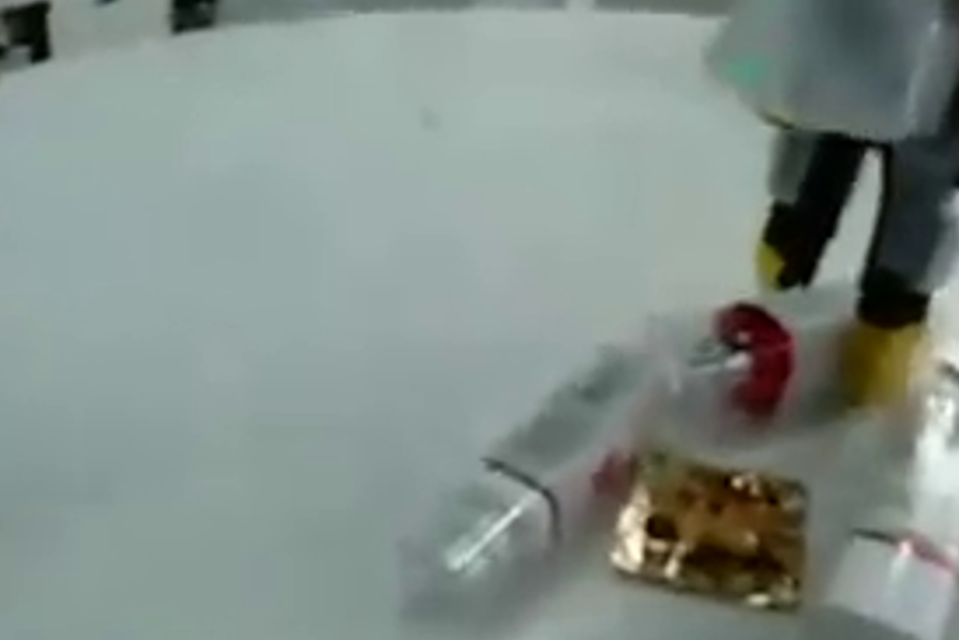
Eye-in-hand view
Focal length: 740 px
The gold wrapper has a width of 0.065 meters.
